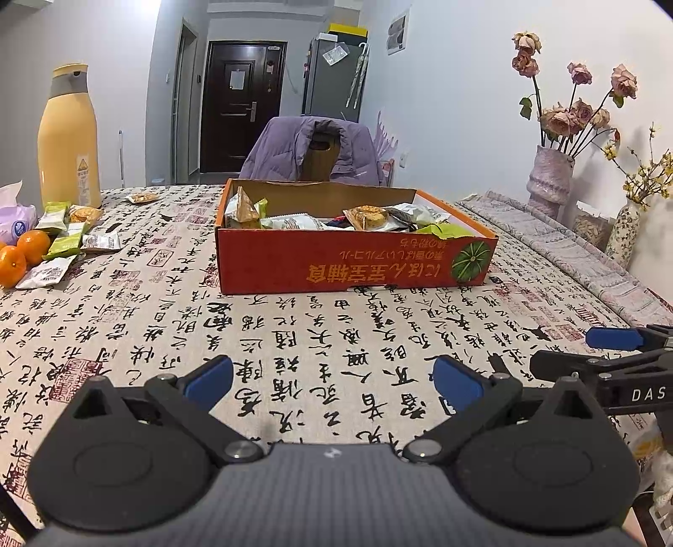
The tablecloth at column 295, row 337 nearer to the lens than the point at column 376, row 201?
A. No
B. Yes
B. Yes
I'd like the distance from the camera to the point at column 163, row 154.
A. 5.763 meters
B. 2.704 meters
B. 2.704 meters
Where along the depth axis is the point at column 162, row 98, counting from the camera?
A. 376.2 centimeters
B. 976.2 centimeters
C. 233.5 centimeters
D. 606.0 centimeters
C. 233.5 centimeters
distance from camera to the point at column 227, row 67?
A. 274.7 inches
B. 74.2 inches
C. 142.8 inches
C. 142.8 inches
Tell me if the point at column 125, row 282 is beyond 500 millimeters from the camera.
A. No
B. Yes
A. No
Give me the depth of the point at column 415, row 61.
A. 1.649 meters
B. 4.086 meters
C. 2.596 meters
A. 1.649 meters
